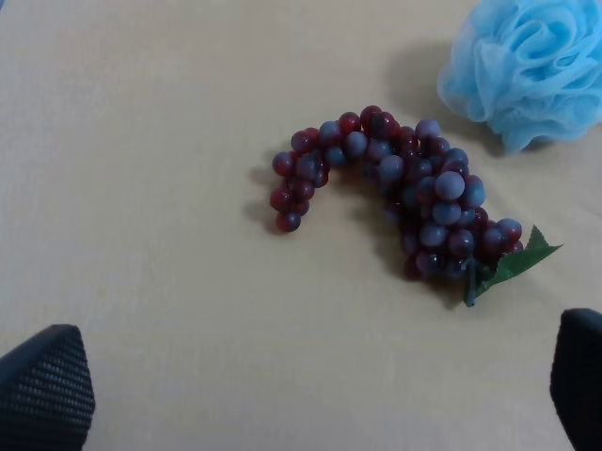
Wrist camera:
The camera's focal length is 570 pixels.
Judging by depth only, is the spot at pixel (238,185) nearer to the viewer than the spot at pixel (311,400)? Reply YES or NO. NO
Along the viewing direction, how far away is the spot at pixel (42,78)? 49.8 cm
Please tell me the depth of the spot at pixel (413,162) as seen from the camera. 41.3 cm
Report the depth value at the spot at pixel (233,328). 37.9 cm
